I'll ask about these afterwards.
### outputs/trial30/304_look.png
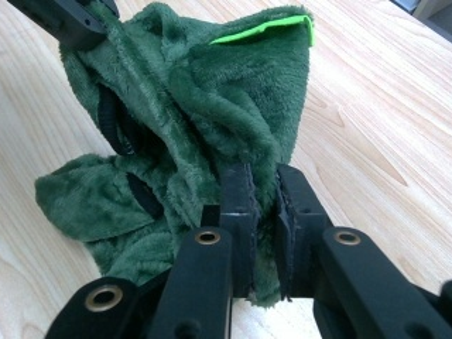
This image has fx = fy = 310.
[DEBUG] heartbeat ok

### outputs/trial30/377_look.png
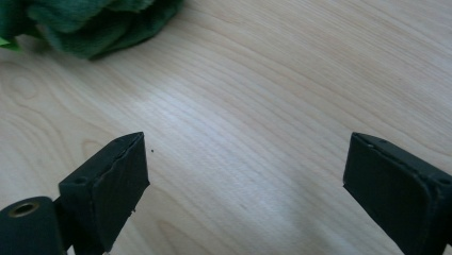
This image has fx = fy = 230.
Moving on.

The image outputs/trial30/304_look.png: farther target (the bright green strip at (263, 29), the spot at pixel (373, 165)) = spot at pixel (373, 165)
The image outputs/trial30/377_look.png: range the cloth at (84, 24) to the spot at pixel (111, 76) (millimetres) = 34
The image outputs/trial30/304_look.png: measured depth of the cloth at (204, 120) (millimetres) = 113
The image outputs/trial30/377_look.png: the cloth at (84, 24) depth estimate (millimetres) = 136
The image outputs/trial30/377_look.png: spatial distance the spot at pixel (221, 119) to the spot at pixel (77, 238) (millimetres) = 95
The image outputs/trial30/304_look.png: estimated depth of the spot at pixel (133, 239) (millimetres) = 198
